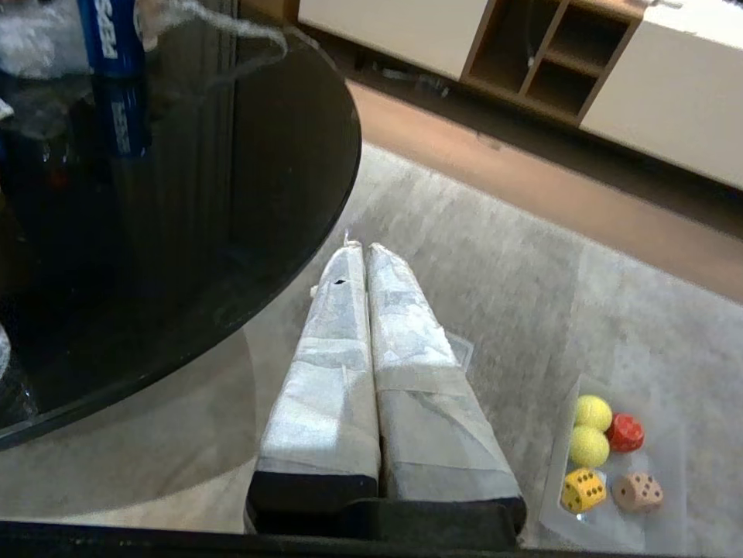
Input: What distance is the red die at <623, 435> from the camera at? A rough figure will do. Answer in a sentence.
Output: The red die at <623, 435> sits 83 cm from the camera.
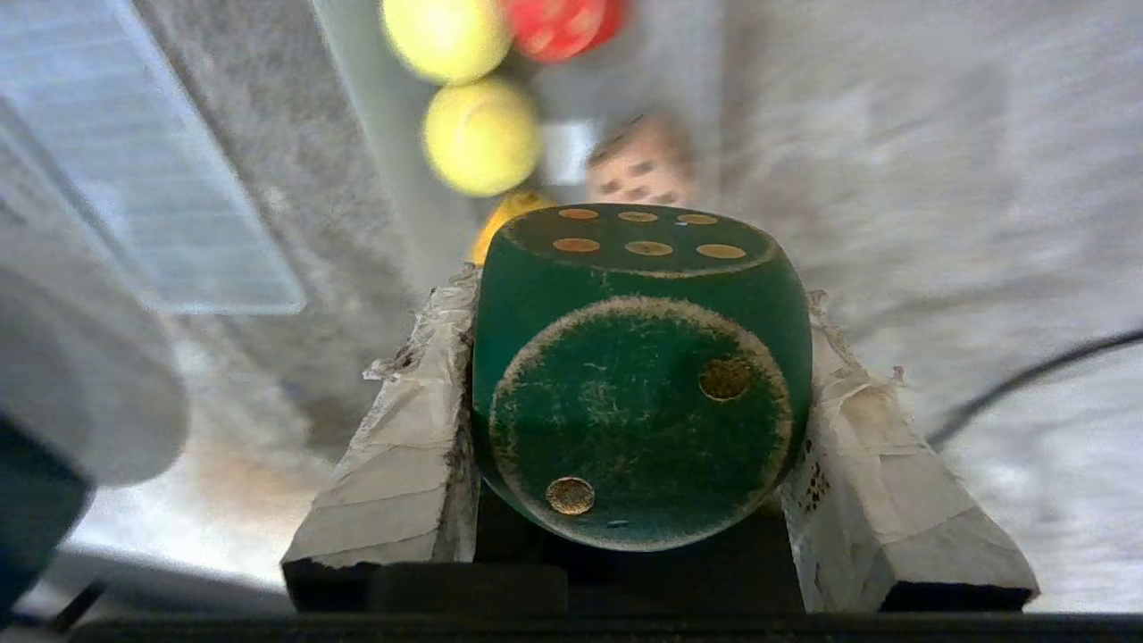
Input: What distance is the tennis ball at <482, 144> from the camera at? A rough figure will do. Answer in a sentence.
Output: The tennis ball at <482, 144> sits 31 cm from the camera.
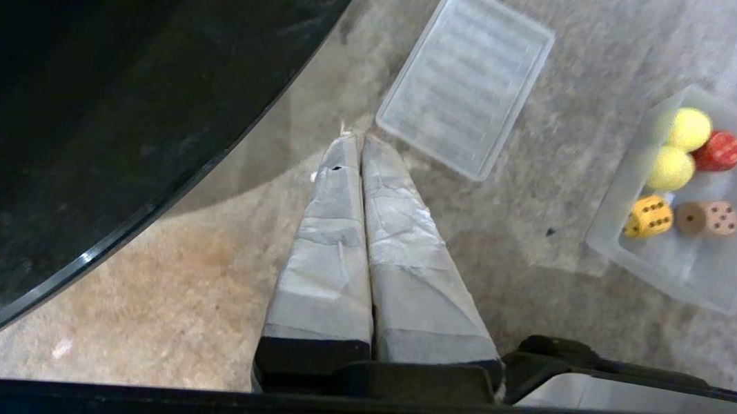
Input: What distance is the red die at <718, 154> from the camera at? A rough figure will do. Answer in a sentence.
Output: The red die at <718, 154> sits 63 cm from the camera.
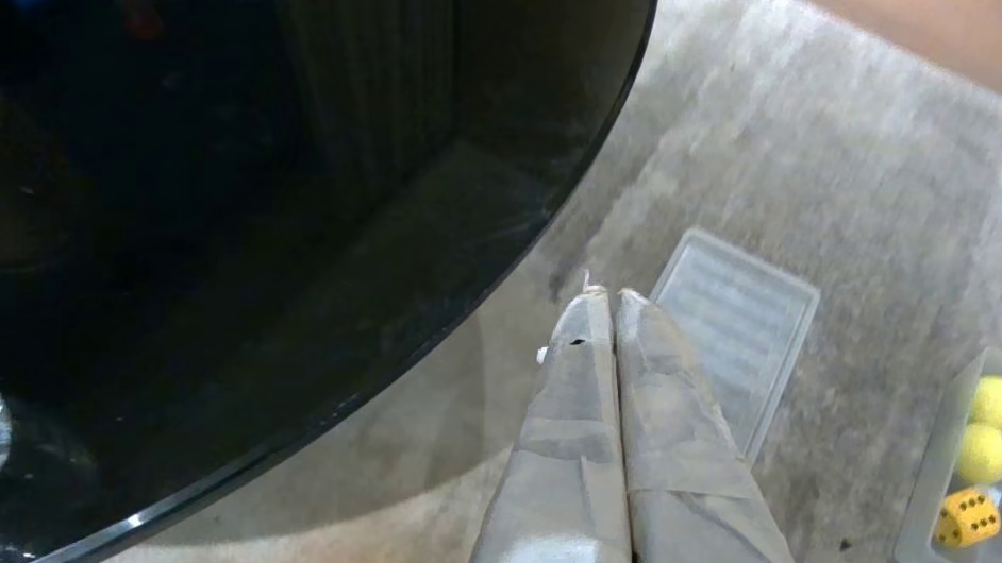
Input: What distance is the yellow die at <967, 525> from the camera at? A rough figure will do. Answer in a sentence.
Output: The yellow die at <967, 525> sits 70 cm from the camera.
